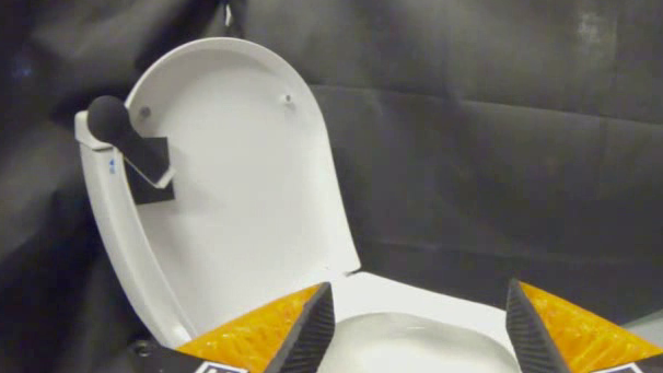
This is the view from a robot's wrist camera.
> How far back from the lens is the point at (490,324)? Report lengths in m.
Depth: 0.381 m.
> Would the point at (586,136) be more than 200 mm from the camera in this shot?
yes
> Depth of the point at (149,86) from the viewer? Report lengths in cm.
I'd estimate 33.4 cm.
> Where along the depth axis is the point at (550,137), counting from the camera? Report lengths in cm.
Roughly 58.3 cm.
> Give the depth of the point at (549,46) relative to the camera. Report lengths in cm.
I'd estimate 52.5 cm.
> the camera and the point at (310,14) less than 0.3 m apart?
no
